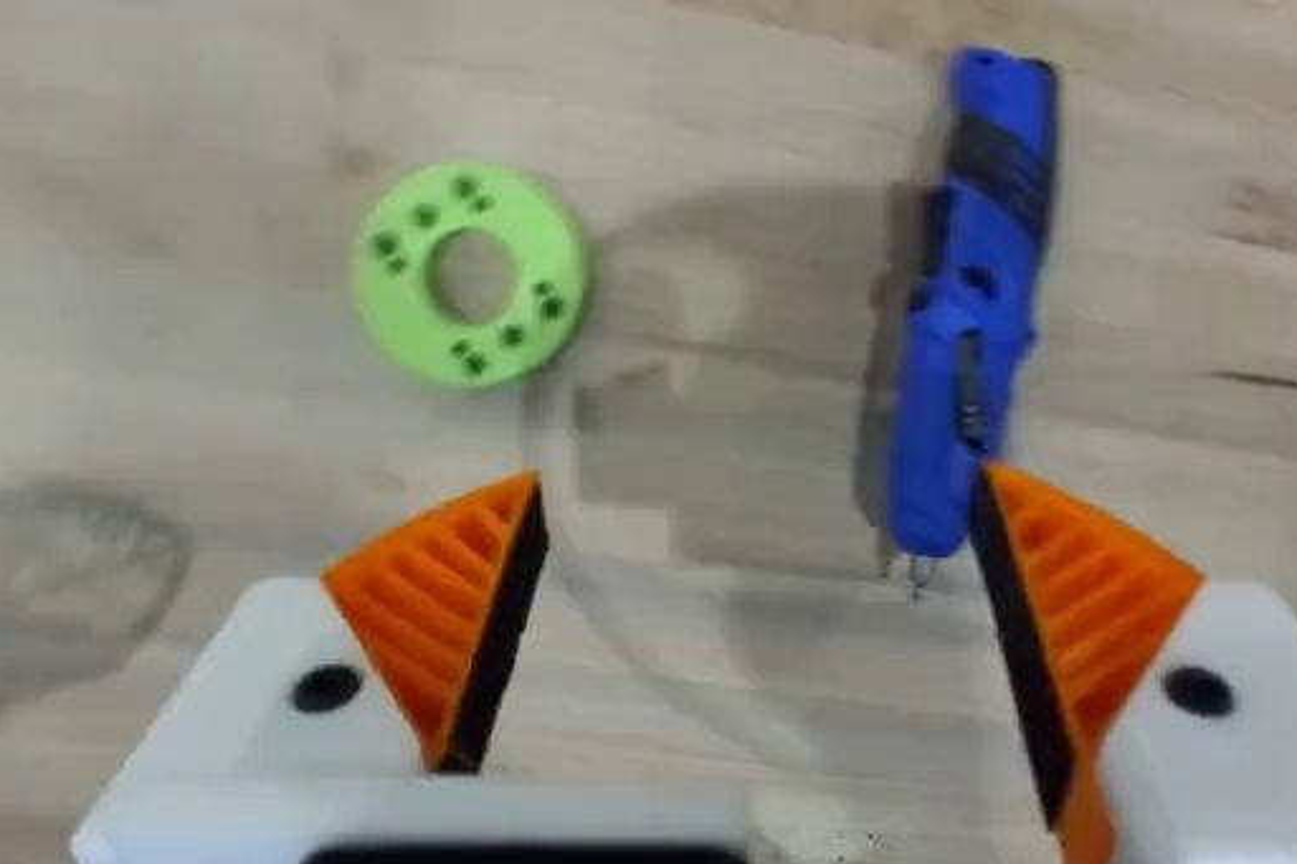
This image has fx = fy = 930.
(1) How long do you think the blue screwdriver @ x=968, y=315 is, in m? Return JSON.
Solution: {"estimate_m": 0.225}
